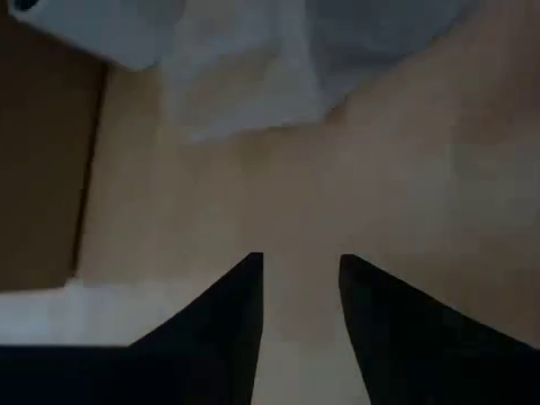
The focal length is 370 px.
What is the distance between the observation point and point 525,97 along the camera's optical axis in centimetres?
12.7

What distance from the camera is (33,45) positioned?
23.0cm

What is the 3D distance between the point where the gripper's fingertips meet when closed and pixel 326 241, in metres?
0.055

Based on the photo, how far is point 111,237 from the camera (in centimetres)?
25.0

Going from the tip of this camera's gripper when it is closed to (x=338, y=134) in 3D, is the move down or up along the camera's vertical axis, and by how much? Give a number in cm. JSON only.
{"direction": "up", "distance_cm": 5.1}

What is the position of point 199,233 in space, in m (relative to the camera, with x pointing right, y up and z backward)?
(-0.040, -0.017, -0.205)

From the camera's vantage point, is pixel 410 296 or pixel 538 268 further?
pixel 538 268

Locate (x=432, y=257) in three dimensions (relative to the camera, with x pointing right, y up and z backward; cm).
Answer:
(6.1, -2.1, -13.7)

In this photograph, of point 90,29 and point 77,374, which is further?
point 90,29

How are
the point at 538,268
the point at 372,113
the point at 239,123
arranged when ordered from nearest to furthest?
the point at 538,268 → the point at 372,113 → the point at 239,123

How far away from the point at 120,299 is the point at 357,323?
0.631ft

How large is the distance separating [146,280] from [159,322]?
27 millimetres

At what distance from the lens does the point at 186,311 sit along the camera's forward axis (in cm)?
6.9

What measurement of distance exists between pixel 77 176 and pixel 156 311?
4.86 inches

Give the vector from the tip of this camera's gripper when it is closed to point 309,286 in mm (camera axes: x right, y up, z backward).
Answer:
(9, -18, -54)

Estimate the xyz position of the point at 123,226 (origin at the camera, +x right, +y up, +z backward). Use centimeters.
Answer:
(-9.9, -1.6, -24.4)

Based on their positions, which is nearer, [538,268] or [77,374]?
[77,374]

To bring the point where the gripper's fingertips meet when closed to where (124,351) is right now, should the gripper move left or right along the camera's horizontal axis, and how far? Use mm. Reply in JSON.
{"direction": "left", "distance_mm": 23}

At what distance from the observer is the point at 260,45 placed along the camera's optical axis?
0.196m

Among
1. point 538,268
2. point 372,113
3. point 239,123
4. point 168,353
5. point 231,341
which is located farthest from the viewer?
point 239,123

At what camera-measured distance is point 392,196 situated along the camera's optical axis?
148 mm

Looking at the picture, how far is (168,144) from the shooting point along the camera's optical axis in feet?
0.748

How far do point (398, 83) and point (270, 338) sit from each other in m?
0.127

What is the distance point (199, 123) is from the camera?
0.705 feet

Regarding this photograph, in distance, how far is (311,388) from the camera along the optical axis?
6.19 inches

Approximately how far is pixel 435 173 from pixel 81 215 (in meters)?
0.248

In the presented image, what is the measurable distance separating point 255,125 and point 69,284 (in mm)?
196
